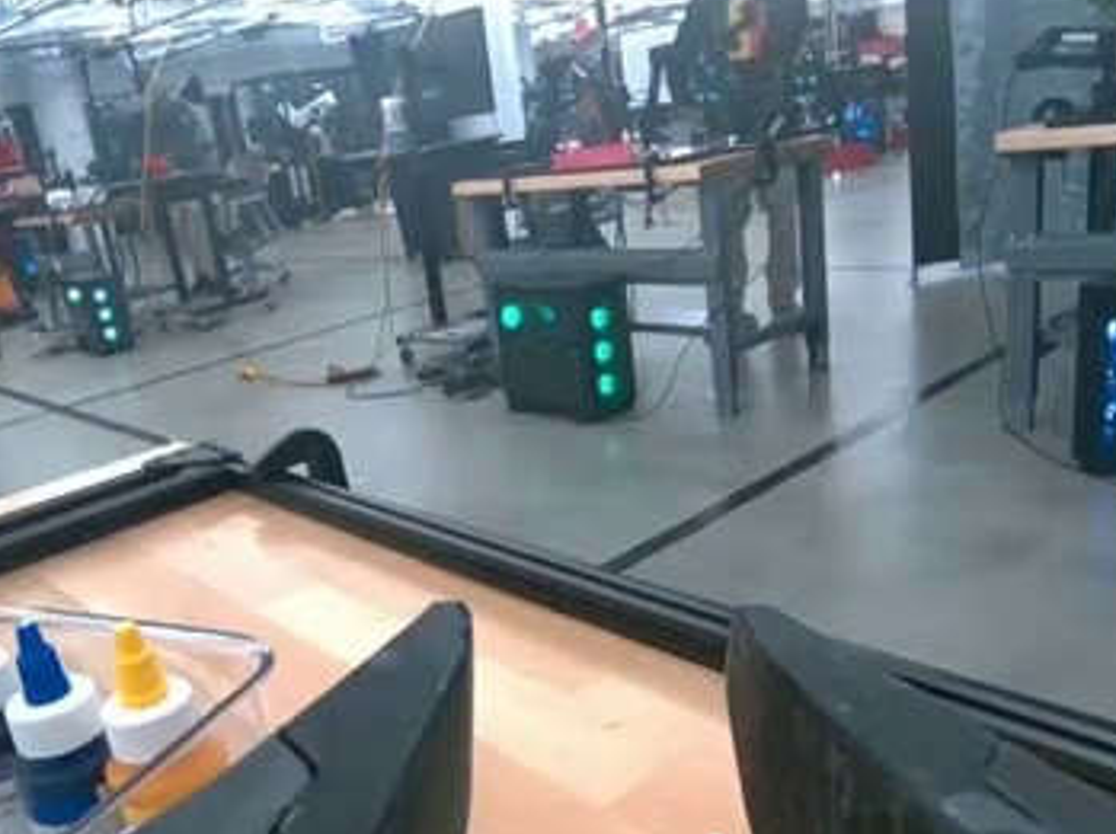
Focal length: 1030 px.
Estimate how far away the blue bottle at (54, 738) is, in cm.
30.8
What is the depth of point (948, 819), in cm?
6.4
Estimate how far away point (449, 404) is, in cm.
409.1
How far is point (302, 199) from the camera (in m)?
5.28
